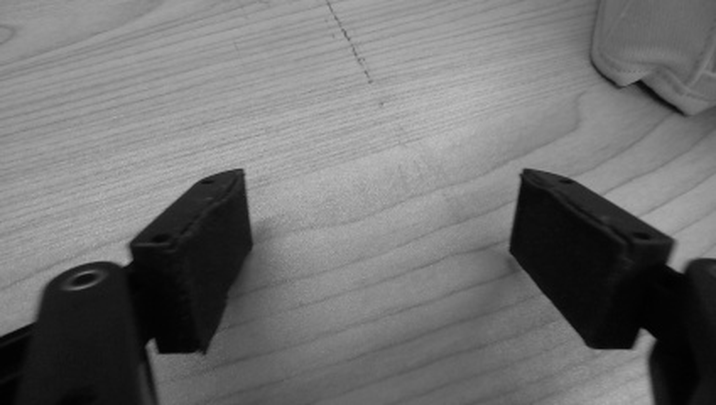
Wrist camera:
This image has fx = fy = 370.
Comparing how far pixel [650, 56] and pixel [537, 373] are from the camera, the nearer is pixel [537, 373].
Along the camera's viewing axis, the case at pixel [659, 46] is 0.12 metres out.
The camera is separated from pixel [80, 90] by 0.12 metres.
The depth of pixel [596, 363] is 0.10 metres.
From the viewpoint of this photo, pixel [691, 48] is 0.11 metres away.
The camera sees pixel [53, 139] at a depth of 0.12 metres.
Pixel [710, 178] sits 0.12 metres from the camera.
